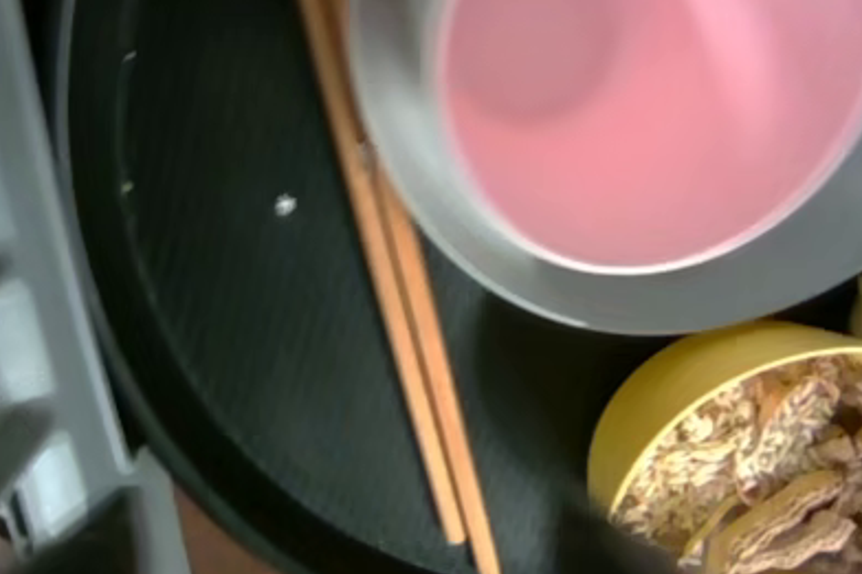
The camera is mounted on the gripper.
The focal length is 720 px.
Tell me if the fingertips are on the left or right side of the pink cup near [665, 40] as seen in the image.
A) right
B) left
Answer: B
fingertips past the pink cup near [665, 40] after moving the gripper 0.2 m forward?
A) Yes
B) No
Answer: A
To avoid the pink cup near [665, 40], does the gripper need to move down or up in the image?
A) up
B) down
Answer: B
